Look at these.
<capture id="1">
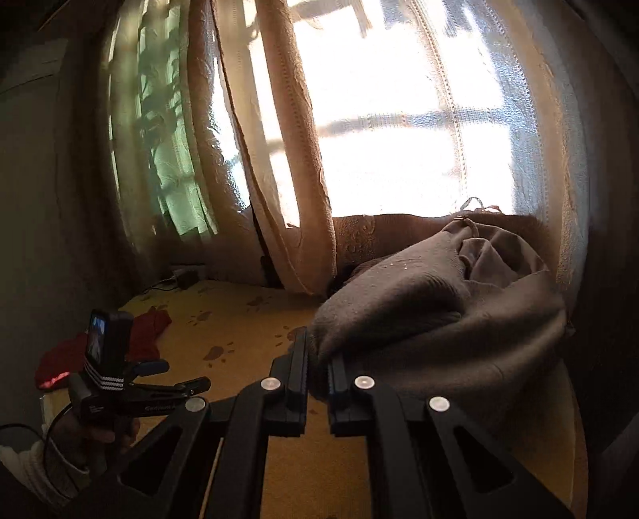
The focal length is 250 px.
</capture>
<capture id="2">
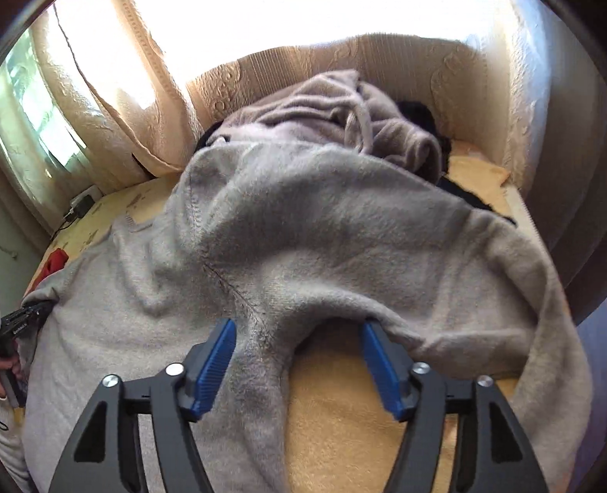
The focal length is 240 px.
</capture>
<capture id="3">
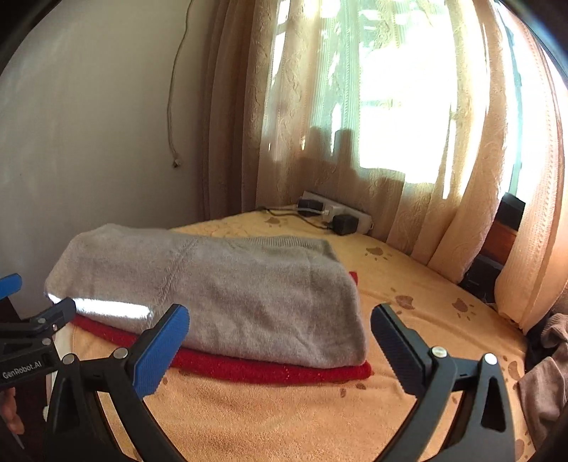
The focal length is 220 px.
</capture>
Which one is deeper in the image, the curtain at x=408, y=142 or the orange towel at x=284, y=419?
The curtain.
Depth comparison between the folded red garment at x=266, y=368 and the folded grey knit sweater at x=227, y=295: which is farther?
The folded grey knit sweater.
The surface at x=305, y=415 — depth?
15.1 cm.
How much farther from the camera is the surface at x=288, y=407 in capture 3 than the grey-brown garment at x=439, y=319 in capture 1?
5.6 cm.
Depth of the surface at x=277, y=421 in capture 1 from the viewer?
6.1 cm.
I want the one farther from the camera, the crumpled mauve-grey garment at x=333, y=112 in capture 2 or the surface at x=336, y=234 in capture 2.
The crumpled mauve-grey garment at x=333, y=112 in capture 2.
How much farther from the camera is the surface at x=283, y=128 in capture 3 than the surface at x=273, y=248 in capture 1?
11.0 cm.
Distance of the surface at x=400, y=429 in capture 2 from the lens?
9.6 cm.
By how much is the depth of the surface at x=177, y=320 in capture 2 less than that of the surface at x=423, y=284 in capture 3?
18.1 cm.
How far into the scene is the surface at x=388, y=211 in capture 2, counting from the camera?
12.5 cm.
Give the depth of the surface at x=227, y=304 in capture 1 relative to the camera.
58.7 cm.
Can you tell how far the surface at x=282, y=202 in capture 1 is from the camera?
50.9 cm.
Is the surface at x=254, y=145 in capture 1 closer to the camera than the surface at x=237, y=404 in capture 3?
No.
